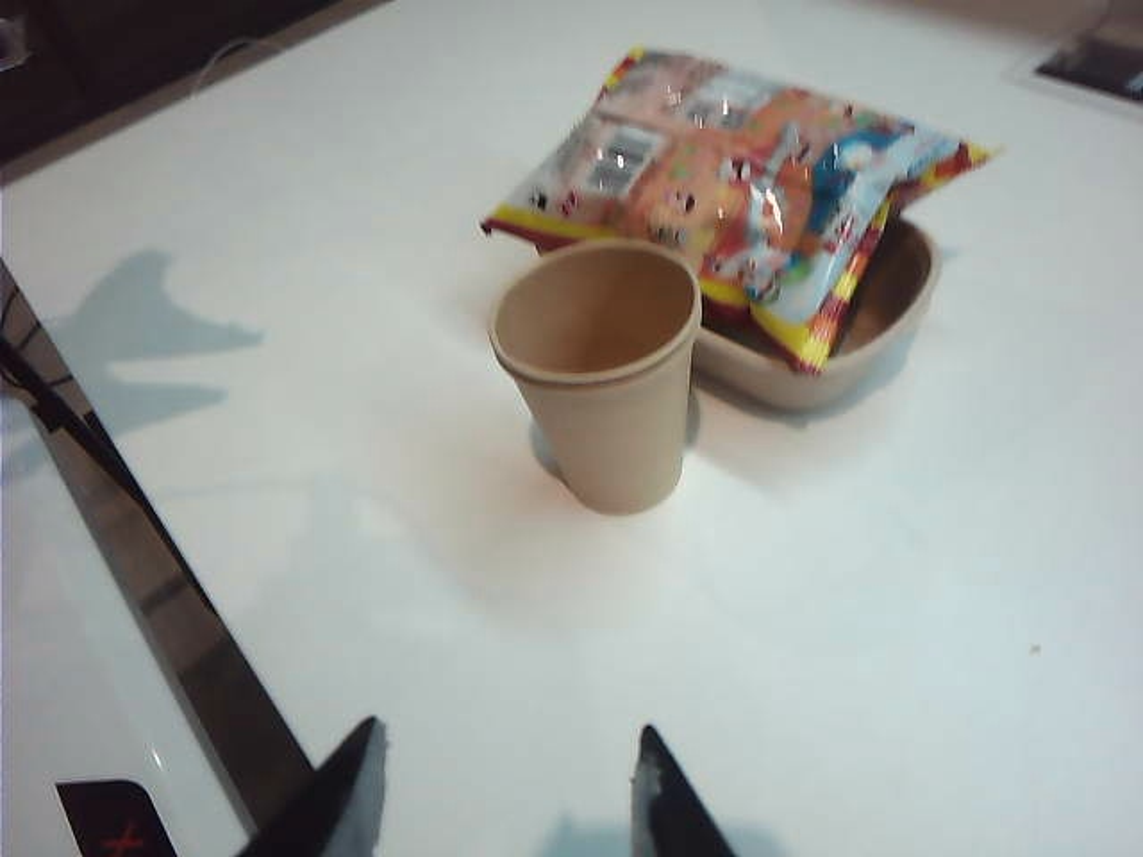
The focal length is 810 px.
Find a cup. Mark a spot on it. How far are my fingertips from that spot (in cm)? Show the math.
Where the fingertips would meet: pixel (505, 742), depth ~ 9.6 cm
Cup: pixel (593, 331), depth ~ 34.1 cm
Forward = object depth - fingertip depth = 34.1 - 9.6 = 24.5 cm
Right of the fingertips ~ 1.4 cm
Down from the fingertips ~ -7.7 cm
Straight-line distance = sqrt(forward**2 + right**2 + down**2) = sqrt(24.5**2 + 1.4**2 + (-7.7)**2) = 25.7 cm
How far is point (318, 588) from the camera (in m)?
0.35
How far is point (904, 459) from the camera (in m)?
0.35
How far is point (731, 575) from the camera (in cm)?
32.4
